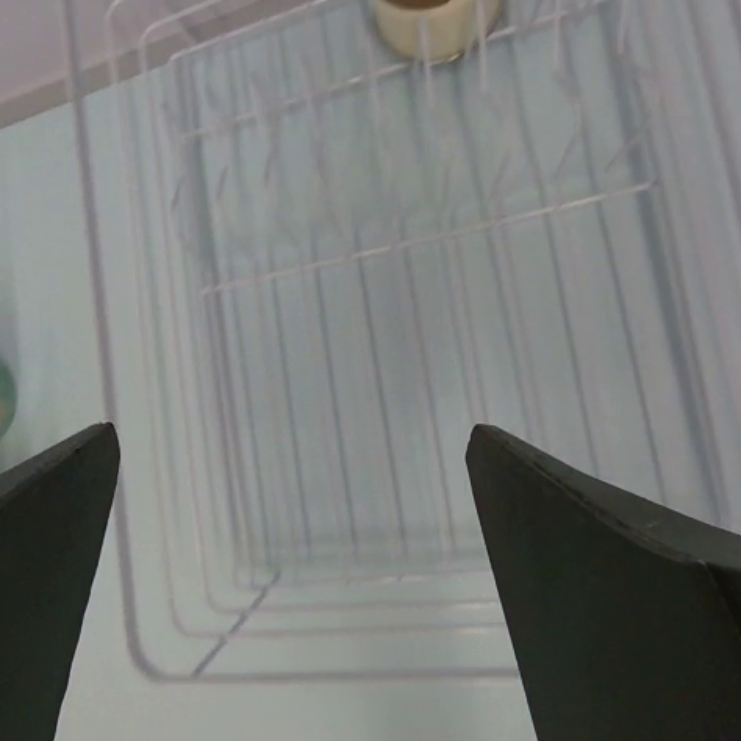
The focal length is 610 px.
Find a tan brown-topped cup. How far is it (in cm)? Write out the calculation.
Position in the image: (430, 14)
Opposite edges: (379, 27), (491, 27)
Span in pixels = 491 - 379 = 112 px
Real span ~ 6.3 cm
Distance = focal length * real span / span in pixels = 610 * 6.3 / 112 = 34.3 cm
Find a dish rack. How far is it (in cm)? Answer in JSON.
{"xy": [415, 241], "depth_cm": 37.0}
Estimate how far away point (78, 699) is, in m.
0.439
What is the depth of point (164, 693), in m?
0.415
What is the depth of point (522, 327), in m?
0.347
